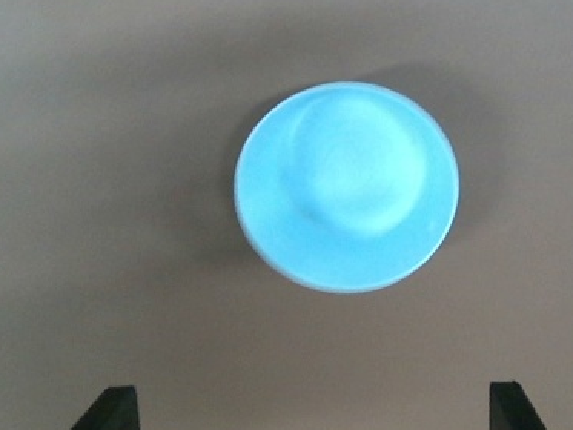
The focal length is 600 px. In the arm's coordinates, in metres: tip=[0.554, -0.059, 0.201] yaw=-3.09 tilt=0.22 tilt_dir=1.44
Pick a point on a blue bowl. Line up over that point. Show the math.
Blue bowl: pixel (344, 175)
Spot straight below the gripper: (345, 166)
Offset right in the image: about 0.000 m
Offset up in the image: about -0.006 m
Image right, in the arm's axes = (cos(yaw), sin(yaw)) = (cos(-3.09), sin(-3.09)) = (-0.999, -0.052)
Image up, in the arm's axes = (-sin(yaw), cos(yaw)) = (0.052, -0.999)
Move = offset right * image right + offset up * image up = 0.000 * (-0.999, -0.052) + (-0.006) * (0.052, -0.999) = (0.000, 0.006) m
Target = tip + move = (0.554, -0.059) + (0.000, 0.006) = (0.554, -0.053) m
Distance to move = sqrt(0.000^2 + 0.006^2) = 0.006 m
Lined up before moving (within 0.02 m)? 0.006 < 0.02, so yes
